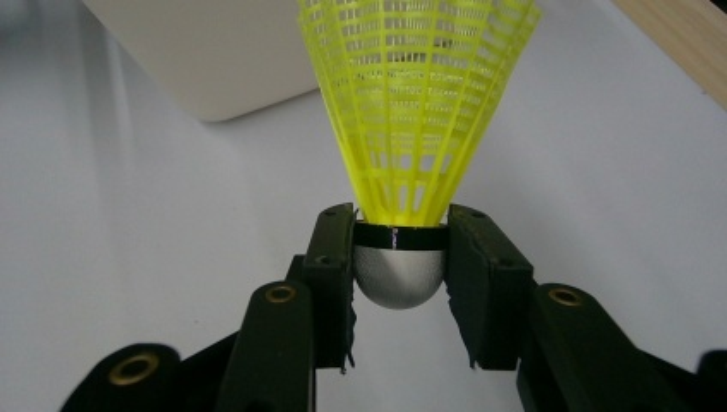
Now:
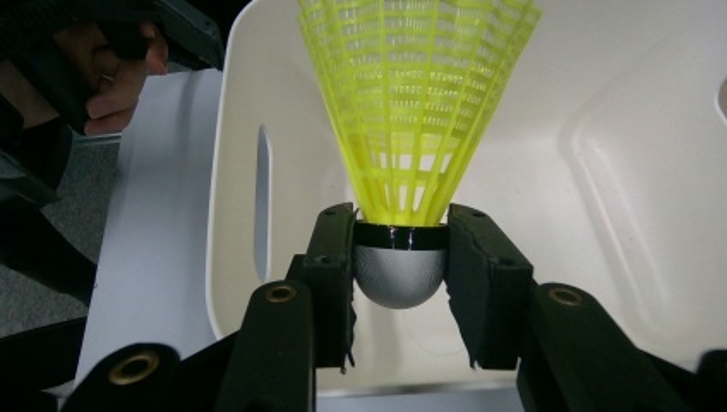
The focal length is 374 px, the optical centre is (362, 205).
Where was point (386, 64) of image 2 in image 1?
moved
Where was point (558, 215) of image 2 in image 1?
out of view
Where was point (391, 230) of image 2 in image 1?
moved
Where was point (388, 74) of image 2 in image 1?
moved
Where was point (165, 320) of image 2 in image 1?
[50, 140]
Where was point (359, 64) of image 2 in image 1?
moved
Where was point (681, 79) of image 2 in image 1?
out of view
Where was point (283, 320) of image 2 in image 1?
on the gripper
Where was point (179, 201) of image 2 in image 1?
[42, 55]
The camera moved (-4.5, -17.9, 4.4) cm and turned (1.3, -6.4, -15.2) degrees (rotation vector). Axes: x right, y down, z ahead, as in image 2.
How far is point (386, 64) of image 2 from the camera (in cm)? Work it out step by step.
Same point in image 1: it moved, so can't triangulate
Depth by eye ≈ 7.1 cm
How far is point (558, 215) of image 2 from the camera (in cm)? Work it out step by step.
Same point in image 1: out of view, so can't triangulate
Depth by eye ≈ 27.4 cm
